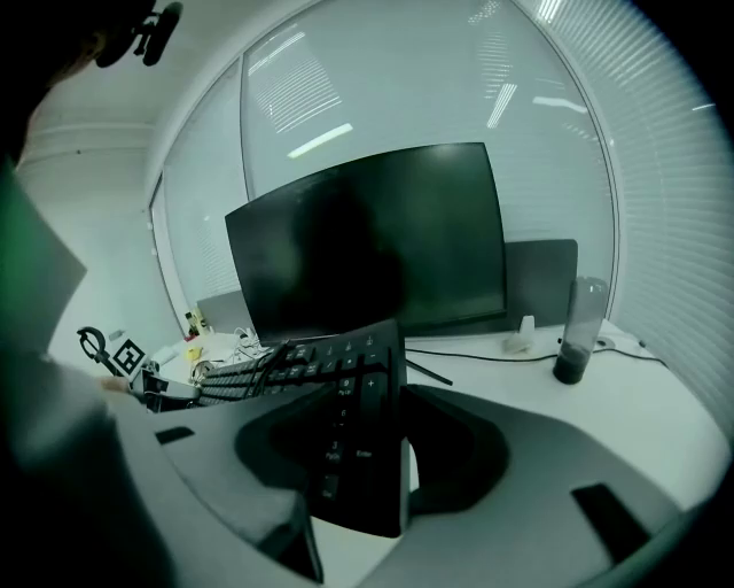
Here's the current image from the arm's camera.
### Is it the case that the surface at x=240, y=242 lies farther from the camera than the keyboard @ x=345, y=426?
yes

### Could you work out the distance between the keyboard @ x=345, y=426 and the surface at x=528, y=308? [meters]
0.505 m

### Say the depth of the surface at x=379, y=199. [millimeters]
296 mm

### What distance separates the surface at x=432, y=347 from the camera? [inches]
17.0 in

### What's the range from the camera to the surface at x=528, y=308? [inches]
14.0 in

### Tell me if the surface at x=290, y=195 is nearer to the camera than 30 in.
yes

